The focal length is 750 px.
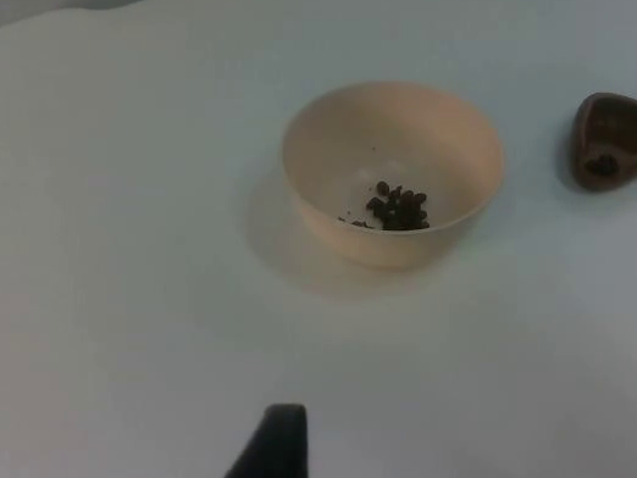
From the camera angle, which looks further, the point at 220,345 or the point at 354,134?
the point at 354,134

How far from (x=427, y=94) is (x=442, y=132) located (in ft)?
0.095

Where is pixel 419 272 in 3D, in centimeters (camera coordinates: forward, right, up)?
(50.3, 6.8, -2.3)

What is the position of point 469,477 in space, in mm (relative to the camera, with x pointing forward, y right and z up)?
(408, 82, -130)

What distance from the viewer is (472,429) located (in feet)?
1.400

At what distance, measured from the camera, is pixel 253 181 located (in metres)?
0.563

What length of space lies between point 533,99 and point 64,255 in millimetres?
390

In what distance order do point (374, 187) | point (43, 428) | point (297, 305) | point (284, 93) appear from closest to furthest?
1. point (43, 428)
2. point (297, 305)
3. point (374, 187)
4. point (284, 93)

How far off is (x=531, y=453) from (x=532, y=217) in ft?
0.598

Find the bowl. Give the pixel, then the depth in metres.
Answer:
[334,150], 0.540 metres

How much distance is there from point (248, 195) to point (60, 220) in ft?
0.441

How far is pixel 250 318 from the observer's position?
48.0 centimetres

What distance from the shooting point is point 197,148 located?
589 mm

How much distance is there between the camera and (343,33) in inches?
27.19

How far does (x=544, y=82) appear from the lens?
0.638 meters

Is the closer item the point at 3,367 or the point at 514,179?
the point at 3,367

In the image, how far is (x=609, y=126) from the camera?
1.907 feet

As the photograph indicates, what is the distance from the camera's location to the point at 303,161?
1.670 ft
